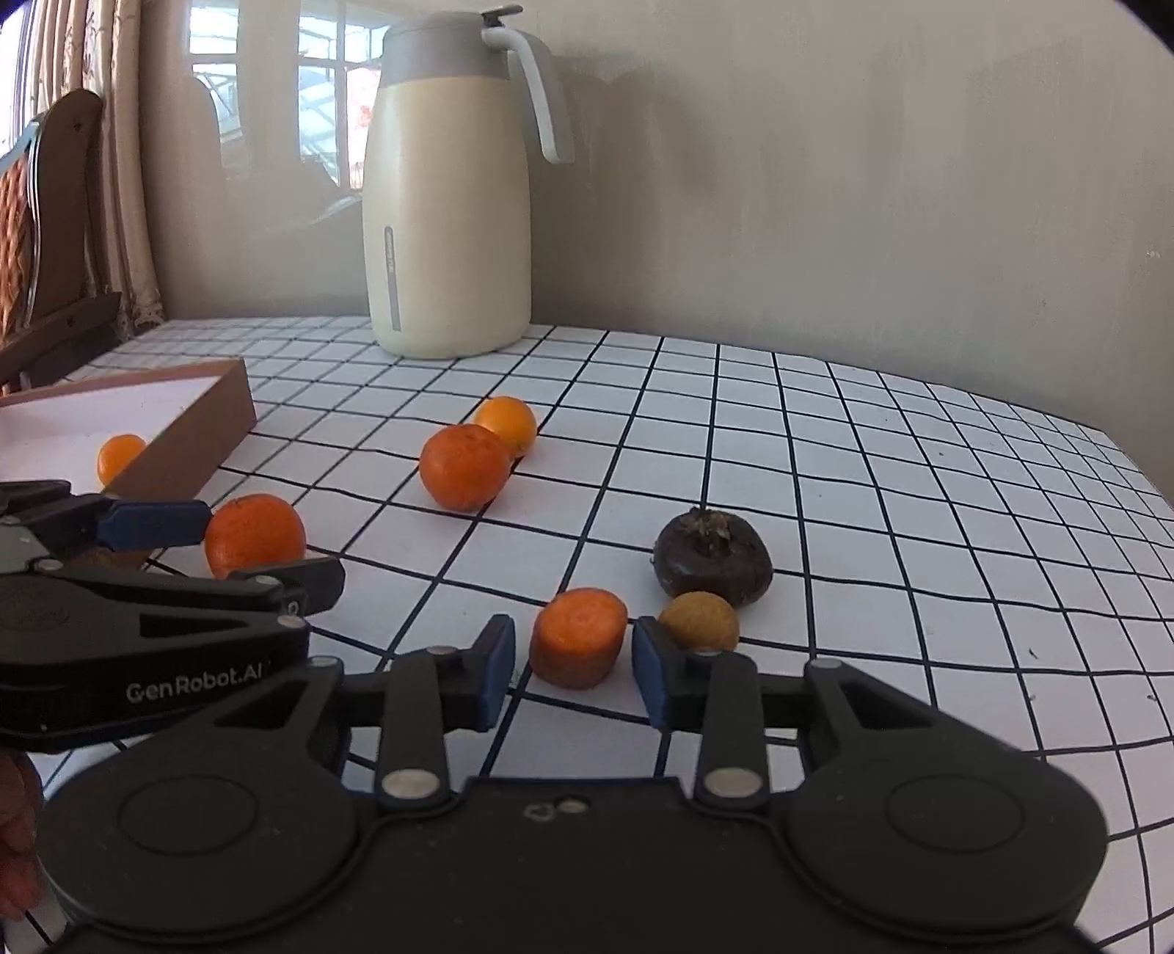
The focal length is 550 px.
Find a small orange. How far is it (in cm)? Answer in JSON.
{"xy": [462, 459], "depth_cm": 22.6}
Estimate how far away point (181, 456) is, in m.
0.234
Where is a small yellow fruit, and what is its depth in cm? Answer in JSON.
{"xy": [698, 621], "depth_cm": 15.9}
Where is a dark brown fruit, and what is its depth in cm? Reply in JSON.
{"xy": [711, 551], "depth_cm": 18.5}
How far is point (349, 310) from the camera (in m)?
0.556
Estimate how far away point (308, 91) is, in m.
0.422
